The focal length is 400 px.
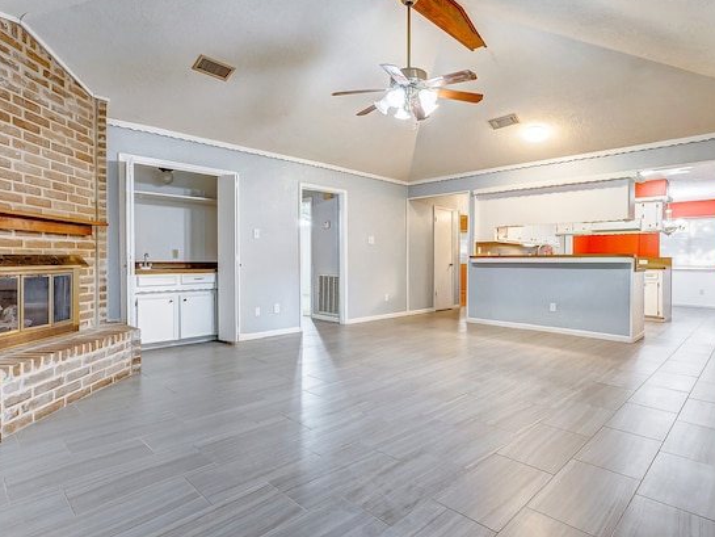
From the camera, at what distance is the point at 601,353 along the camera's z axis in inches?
171

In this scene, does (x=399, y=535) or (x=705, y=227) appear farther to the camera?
(x=705, y=227)

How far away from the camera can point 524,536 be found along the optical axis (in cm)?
148

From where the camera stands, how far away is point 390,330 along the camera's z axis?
5768mm

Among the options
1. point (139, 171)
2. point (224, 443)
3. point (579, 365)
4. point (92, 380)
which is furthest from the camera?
point (139, 171)

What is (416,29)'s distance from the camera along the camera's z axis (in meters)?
3.92

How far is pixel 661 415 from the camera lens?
104 inches

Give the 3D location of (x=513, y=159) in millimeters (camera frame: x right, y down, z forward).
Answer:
(2248, -1570, 5890)

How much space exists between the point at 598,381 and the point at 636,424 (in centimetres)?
92

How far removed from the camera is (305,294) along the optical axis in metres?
9.05

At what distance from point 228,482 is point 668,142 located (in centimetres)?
573

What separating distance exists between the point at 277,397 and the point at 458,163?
4.72 metres

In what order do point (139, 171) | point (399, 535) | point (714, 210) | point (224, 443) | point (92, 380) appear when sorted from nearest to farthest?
point (399, 535) < point (224, 443) < point (92, 380) < point (139, 171) < point (714, 210)

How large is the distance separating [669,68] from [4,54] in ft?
17.9

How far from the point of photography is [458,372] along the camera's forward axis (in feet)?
11.9

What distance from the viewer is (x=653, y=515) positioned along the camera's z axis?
1.61 meters

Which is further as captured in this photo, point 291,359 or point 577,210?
point 577,210

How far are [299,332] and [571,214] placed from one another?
4.10 metres

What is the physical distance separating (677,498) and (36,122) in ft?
14.8

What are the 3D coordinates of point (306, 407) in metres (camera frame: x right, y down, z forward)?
(-0.35, 0.95, 2.75)

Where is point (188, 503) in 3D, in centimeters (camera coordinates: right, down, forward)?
(-70, 97, 166)

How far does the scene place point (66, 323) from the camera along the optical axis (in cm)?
326

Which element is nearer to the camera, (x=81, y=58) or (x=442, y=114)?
(x=81, y=58)
